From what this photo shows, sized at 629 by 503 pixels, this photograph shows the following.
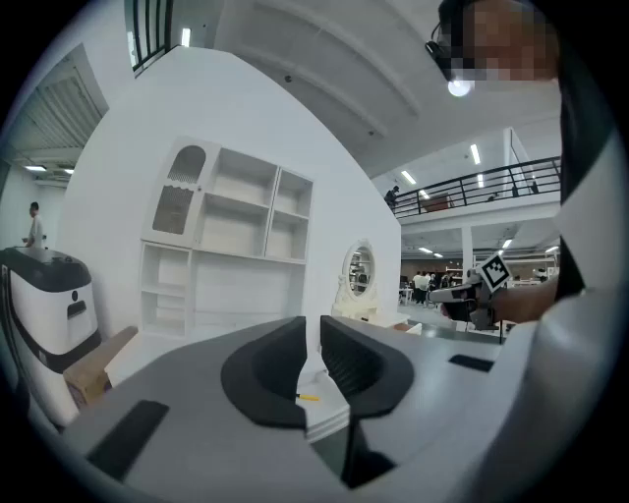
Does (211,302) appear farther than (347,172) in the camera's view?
No

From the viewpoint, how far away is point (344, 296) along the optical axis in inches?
58.41

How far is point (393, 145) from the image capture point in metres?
3.976

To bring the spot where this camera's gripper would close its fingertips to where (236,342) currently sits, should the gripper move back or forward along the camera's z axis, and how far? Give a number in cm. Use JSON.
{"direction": "back", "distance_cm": 4.1}

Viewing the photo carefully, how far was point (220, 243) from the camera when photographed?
937 mm

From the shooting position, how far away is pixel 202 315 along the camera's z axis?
0.828m

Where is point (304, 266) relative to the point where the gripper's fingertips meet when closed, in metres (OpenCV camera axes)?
(-0.074, 0.070, 0.926)

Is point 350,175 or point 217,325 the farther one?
point 350,175

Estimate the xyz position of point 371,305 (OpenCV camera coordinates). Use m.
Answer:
(0.735, 0.703, 1.728)

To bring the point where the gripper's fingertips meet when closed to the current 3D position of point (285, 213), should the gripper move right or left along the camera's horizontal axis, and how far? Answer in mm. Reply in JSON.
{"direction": "left", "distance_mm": 194}

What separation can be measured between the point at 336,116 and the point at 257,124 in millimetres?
3839

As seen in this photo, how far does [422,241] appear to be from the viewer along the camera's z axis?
5.518 metres

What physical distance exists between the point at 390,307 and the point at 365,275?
34.05 inches

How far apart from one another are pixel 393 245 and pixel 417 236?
12.727ft

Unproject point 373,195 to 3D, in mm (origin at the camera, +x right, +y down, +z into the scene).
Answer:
(853, -756, 1941)

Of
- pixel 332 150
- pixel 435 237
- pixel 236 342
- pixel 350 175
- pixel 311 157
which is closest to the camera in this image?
pixel 236 342

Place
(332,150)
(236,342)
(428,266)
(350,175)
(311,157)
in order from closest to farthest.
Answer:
1. (236,342)
2. (311,157)
3. (332,150)
4. (350,175)
5. (428,266)

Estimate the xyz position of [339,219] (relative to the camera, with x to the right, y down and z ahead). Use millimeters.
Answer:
(276, -316, 1537)

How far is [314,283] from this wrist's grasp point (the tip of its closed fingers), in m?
1.260

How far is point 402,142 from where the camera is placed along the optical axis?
12.310 feet

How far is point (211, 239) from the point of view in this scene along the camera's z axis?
90.6cm

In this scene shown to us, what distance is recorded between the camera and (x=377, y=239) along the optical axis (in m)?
1.918

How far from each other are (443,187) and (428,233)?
1646 mm

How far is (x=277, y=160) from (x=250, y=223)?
618 millimetres

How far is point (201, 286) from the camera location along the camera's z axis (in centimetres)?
85.9

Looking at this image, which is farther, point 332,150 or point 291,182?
point 332,150

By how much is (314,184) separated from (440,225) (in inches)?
185.35
